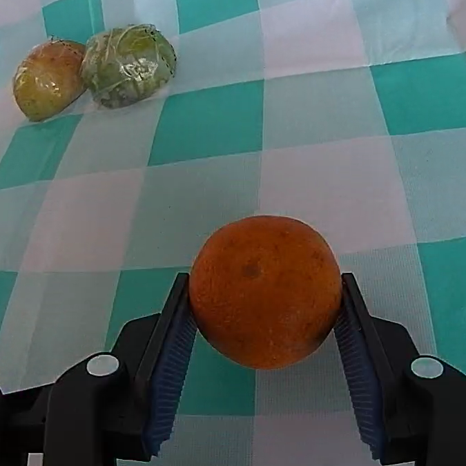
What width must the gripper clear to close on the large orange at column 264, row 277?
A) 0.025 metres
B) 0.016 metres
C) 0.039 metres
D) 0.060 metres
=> C
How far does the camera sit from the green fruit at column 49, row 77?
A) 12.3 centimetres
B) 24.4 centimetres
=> B
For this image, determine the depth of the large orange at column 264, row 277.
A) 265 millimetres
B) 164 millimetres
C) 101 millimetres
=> C
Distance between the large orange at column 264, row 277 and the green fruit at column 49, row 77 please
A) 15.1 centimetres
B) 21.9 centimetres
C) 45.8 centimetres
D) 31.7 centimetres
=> B
